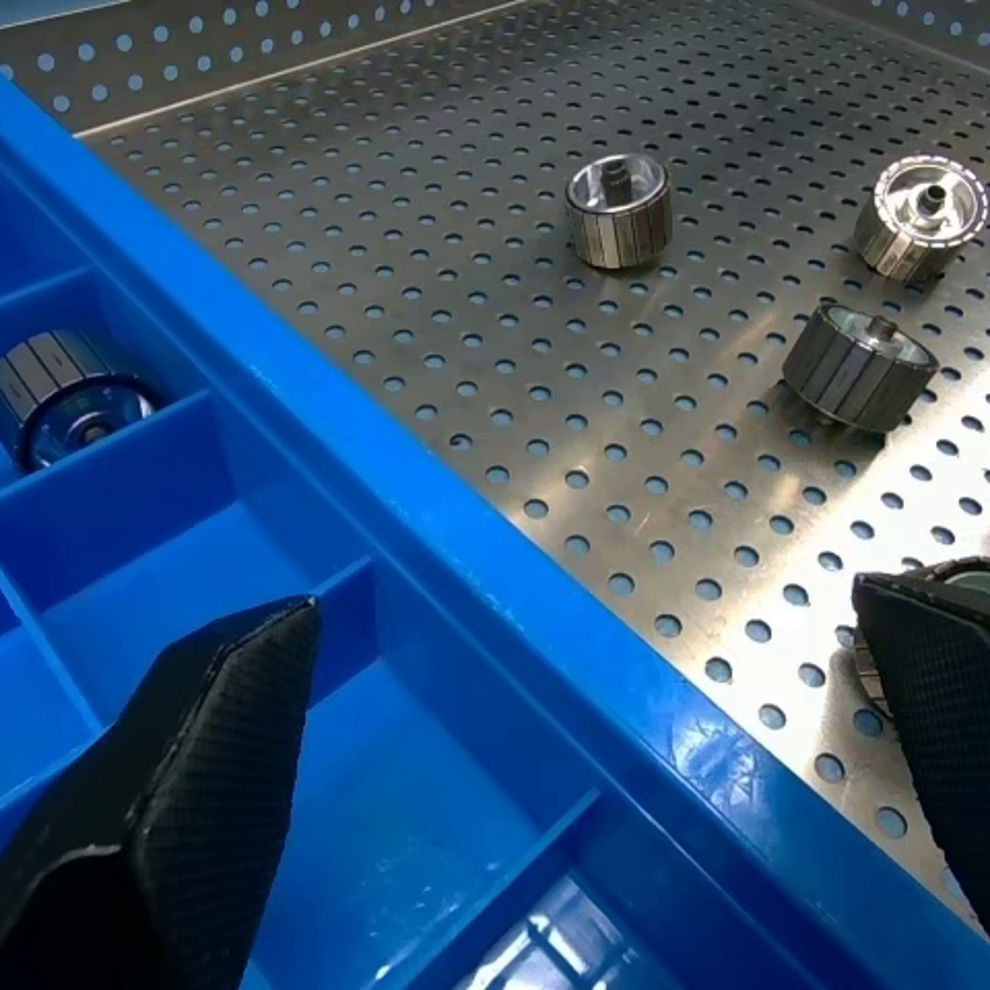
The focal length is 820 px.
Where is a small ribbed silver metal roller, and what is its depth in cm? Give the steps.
Pixel: (619, 196)
Edge pixels: (612, 157), (627, 266)
Apparent size = sqrt((627 - 612)**2 + (266 - 157)**2) = 110 px
True size ~ 3.9 cm
Depth = focal length * true size / apparent size = 820 * 3.9 / 110 = 29.1 cm
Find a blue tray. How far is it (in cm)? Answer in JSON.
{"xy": [529, 805], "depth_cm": 15.4}
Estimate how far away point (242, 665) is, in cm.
7.9
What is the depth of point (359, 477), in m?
0.131
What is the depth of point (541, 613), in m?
0.116
